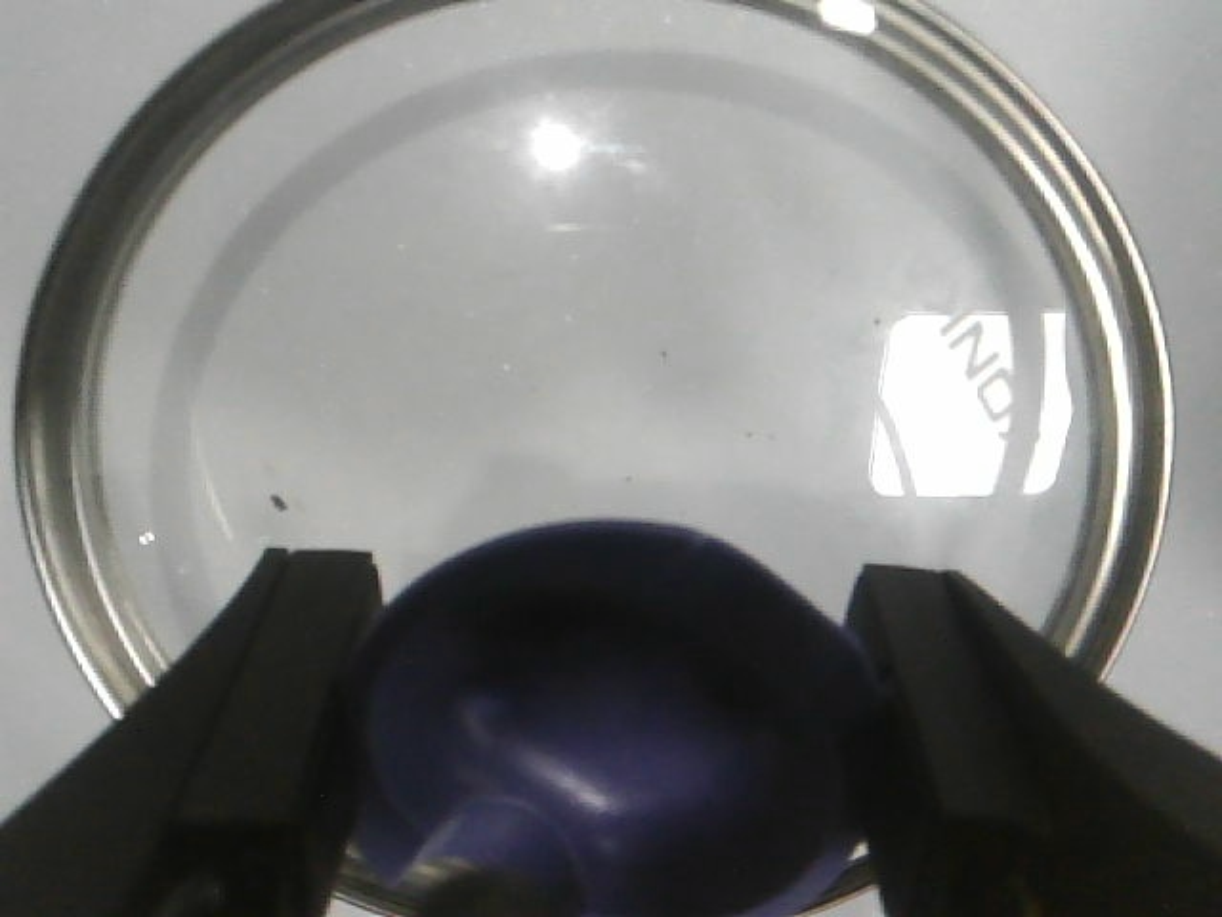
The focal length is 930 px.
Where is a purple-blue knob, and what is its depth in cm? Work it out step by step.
Location: (604, 711)
Opposite edges: (359, 719), (858, 719)
Span in the image = 858 - 359 = 499 px
True span ~ 4.9 cm
Distance from the camera = focal length * true span / span in the image = 930 * 4.9 / 499 = 9.1 cm
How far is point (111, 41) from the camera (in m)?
0.129
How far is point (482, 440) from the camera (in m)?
0.153
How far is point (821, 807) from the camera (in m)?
0.094
